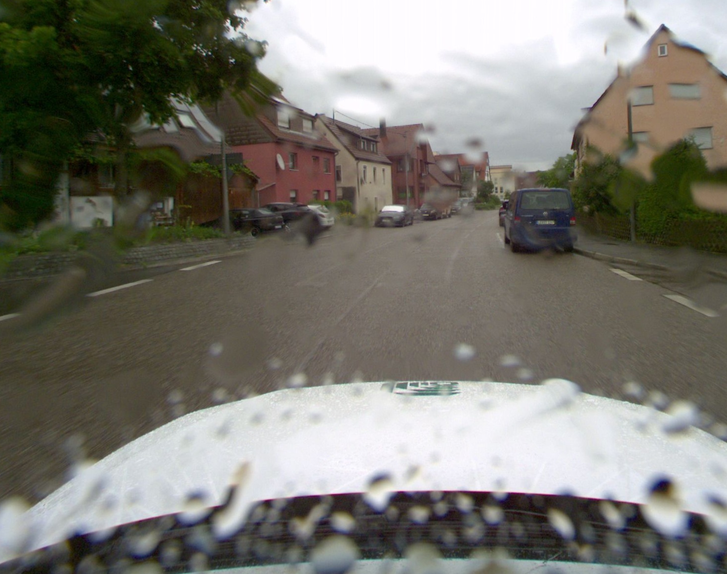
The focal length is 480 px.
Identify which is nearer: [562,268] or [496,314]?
[496,314]

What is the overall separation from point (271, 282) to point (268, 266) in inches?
106

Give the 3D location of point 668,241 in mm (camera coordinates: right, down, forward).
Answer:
(8577, -1204, 12638)

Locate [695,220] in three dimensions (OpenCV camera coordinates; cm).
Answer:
(862, -162, 1154)

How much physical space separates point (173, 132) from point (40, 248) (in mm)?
12603

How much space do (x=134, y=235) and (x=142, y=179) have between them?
8.19 meters

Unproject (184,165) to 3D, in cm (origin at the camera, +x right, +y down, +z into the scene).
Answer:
(-775, -528, 2128)

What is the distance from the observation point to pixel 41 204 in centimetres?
1638

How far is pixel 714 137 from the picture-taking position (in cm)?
2300

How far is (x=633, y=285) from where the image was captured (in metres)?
8.48

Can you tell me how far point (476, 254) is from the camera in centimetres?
1419

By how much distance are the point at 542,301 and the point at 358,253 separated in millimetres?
8206

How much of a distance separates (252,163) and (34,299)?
20.1m

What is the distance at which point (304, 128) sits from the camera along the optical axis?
33.1 meters

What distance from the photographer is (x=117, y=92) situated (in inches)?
507

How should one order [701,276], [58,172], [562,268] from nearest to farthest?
[701,276] → [562,268] → [58,172]

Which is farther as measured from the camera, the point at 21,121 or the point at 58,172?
the point at 58,172

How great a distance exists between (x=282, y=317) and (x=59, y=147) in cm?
1435

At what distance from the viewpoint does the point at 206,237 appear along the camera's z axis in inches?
600

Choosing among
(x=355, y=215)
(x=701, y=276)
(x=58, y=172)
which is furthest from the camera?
(x=355, y=215)

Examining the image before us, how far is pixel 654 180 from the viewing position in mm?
13013

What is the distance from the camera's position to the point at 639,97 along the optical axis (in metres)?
24.1

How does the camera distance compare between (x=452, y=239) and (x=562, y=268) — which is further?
(x=452, y=239)
